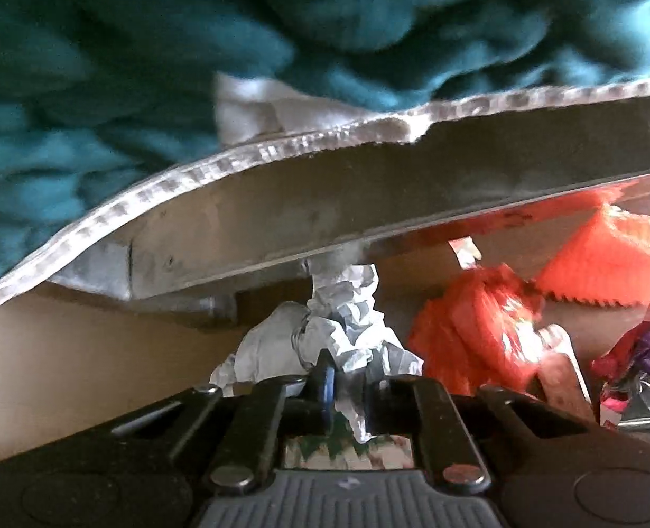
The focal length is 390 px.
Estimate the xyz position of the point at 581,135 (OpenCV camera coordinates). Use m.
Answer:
(0.111, -0.057, 0.140)

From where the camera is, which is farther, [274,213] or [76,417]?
[76,417]

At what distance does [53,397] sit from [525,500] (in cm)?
46.7

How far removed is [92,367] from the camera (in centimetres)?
33.9

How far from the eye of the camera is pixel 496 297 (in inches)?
7.83

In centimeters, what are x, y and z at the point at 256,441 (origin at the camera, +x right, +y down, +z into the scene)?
(-1.3, 3.3, 6.9)

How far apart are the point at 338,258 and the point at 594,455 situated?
0.131 meters

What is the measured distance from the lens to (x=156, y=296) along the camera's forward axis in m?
0.190

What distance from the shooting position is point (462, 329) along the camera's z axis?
196 millimetres

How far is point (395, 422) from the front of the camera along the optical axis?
0.311 ft

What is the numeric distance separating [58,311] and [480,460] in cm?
45.2

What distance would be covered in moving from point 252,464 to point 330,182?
129mm

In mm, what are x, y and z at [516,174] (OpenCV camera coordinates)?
(78, -37, 146)

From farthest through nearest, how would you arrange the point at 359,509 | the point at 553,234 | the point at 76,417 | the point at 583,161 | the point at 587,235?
the point at 76,417, the point at 553,234, the point at 587,235, the point at 583,161, the point at 359,509

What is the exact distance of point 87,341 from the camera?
348 mm

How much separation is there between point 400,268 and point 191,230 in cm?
13.8

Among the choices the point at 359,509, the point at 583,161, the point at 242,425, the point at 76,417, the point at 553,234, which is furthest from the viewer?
the point at 76,417

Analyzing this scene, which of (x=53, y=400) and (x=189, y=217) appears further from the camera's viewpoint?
(x=53, y=400)

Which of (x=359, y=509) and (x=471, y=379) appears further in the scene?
(x=471, y=379)

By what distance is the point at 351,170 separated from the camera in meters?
0.167

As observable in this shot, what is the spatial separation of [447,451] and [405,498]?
0.015m

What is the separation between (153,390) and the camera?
31.1cm

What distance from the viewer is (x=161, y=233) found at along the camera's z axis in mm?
190
